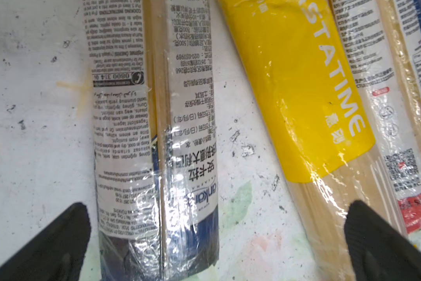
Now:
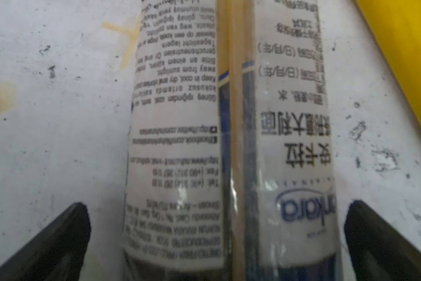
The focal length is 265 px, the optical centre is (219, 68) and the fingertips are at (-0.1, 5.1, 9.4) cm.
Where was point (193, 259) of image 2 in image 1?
[142, 233]
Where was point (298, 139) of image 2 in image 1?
[195, 166]
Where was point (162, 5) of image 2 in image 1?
[111, 96]
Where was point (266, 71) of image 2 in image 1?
[179, 133]
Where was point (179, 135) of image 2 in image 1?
[130, 177]
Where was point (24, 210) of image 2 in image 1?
[24, 217]
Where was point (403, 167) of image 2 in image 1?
[257, 152]
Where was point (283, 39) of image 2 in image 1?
[189, 110]
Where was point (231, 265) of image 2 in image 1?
[161, 231]
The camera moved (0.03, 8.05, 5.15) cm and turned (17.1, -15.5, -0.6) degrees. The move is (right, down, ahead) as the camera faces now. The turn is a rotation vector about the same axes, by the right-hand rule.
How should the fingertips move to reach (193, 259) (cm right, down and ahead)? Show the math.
Same point in image 1: (142, 233)
Lens distortion: small, but non-square pixels can throw off triangulation
Depth ≈ 7.6 cm
Right of the camera ≈ -0.8 cm
Down from the camera ≈ 5.1 cm
Offset = (right, down, depth) − fingertips = (-0.8, 5.1, 7.6) − (-0.1, 5.1, 9.4) = (-0.7, 0.0, -1.8) cm
Between the fingers? yes
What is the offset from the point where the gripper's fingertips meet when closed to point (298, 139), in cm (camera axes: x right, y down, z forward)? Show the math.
Same point in image 1: (195, 166)
Lens distortion: small, but non-square pixels can throw off triangulation
Depth ≈ 8.7 cm
Right of the camera = (x − centre x) × depth ÷ focal length = (298 − 219) × 8.7 ÷ 265 = 2.6 cm
Down from the camera = (y − centre y) × depth ÷ focal length = (139 − 68) × 8.7 ÷ 265 = 2.3 cm
Offset = (right, down, depth) − fingertips = (2.6, 2.3, 8.7) − (-0.1, 5.1, 9.4) = (2.7, -2.8, -0.7) cm
Between the fingers? no
